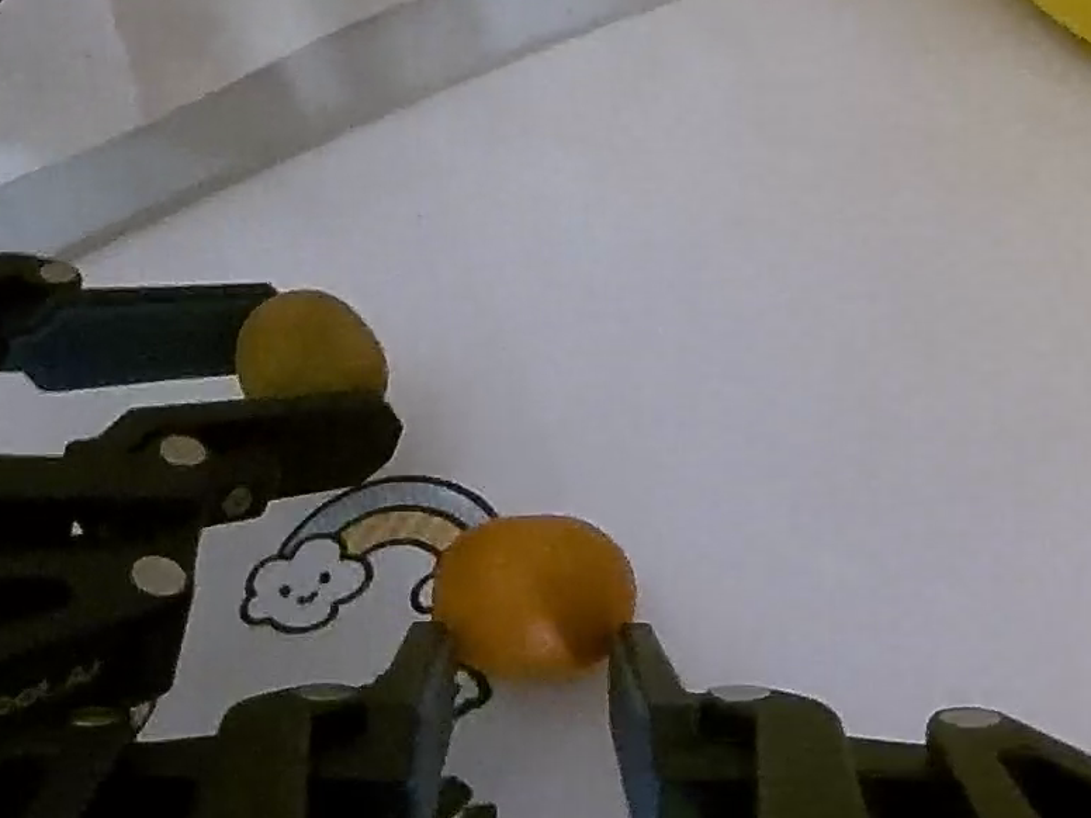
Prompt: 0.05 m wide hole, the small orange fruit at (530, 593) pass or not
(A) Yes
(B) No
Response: A

